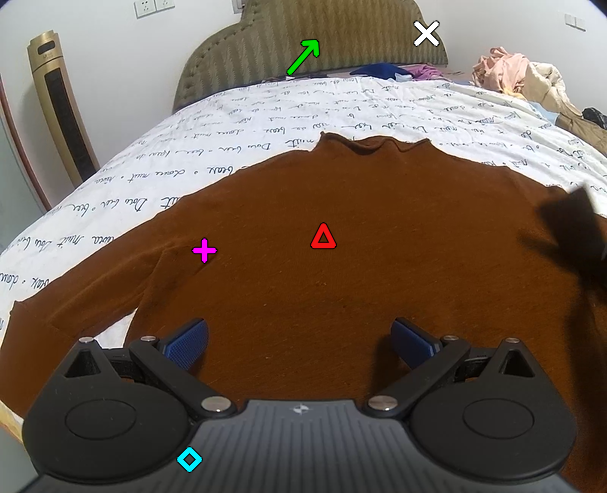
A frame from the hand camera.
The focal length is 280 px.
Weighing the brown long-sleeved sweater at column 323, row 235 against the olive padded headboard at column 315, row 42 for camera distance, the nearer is the brown long-sleeved sweater.
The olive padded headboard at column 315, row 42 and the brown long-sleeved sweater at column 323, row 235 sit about 1443 millimetres from each other.
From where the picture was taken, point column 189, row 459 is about 40 millimetres away.
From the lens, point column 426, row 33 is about 1507 millimetres away.
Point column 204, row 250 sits 231 millimetres from the camera.
